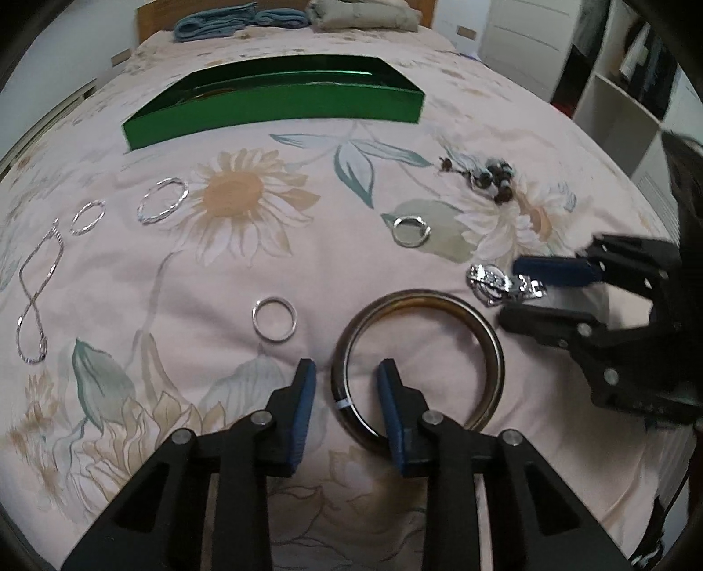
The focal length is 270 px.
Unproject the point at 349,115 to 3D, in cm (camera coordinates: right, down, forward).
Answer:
(0.2, -16.2, 20.4)

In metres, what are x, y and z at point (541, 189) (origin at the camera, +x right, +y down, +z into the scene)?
(0.174, -0.095, 0.183)

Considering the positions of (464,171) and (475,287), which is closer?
(475,287)

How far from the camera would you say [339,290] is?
0.385ft

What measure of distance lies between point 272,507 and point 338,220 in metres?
0.135

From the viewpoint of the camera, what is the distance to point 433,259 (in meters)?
0.131

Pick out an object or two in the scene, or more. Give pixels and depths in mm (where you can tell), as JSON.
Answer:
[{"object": "silver chain", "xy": [34, 298]}, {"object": "green tray", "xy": [273, 112], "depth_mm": 191}, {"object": "brown bangle", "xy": [418, 360]}, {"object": "flowered bedspread", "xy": [273, 272], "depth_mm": 118}]

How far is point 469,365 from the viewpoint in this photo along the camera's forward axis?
10.6 centimetres

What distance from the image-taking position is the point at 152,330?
9.8 cm

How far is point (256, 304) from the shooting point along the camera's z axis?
0.360 ft

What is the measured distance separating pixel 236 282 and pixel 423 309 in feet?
0.276

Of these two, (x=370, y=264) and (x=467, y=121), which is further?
(x=467, y=121)

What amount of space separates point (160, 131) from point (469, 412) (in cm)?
31.7

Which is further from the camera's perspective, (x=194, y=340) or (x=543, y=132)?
(x=543, y=132)

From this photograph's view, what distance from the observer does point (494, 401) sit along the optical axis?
9.5cm

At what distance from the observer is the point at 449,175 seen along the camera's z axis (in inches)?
6.74

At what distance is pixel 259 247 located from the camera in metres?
0.125

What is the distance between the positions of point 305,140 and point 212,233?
0.344ft
